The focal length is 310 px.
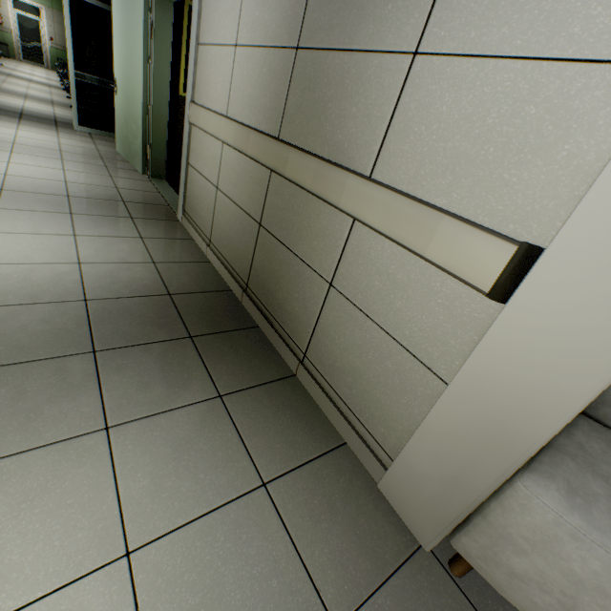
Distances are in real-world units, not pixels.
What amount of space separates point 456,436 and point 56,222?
10.9ft

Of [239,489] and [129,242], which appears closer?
[239,489]

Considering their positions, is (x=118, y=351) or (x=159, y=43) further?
(x=159, y=43)

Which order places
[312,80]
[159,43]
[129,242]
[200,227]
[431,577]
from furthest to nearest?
[159,43] → [200,227] → [129,242] → [312,80] → [431,577]

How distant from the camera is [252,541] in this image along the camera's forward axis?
3.62ft

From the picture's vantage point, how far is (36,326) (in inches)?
64.7

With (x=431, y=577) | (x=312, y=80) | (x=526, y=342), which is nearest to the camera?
(x=526, y=342)

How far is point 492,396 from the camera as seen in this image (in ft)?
3.22

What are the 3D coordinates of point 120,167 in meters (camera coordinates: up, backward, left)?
(2.07, -4.59, 2.78)

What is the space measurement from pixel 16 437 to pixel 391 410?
1500 millimetres

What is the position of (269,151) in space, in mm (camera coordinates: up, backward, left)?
(922, -1827, 214)

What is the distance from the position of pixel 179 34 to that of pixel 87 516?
535 cm

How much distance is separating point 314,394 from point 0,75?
13.9 meters

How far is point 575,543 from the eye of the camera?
860mm

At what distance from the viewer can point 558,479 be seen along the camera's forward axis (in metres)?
0.94

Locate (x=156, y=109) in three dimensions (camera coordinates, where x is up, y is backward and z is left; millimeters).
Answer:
(2616, -4074, 1993)

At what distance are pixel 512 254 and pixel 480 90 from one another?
0.53 metres

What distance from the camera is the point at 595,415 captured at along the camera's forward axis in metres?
1.24

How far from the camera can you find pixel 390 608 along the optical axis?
1.05 meters

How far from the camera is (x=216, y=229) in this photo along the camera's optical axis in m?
2.72

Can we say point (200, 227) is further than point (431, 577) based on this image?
Yes

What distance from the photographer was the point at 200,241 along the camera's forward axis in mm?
3020

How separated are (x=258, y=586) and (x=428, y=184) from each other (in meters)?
1.50
